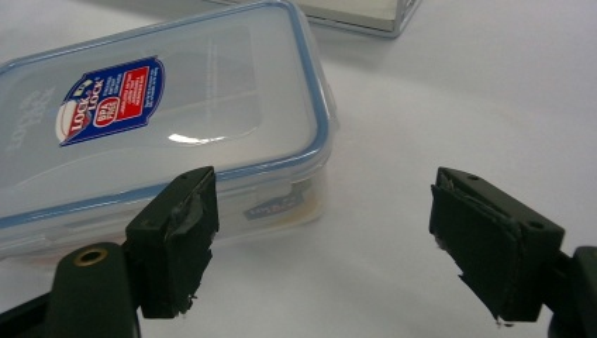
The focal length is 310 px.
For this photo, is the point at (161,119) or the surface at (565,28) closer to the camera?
point at (161,119)

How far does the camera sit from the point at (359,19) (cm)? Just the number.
24.5

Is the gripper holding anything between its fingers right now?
No, the fingers are open with nothing held between them.

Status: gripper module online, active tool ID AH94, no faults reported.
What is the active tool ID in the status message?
AH94

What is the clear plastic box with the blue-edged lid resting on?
It is resting on a white surface.

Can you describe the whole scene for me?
Two black gripper fingers reach in from the lower left and lower right over a white surface. On the left is a clear plastic box with a blue-edged lid and a blue and red label. Part of another clear item with something pale in it is visible at the top.

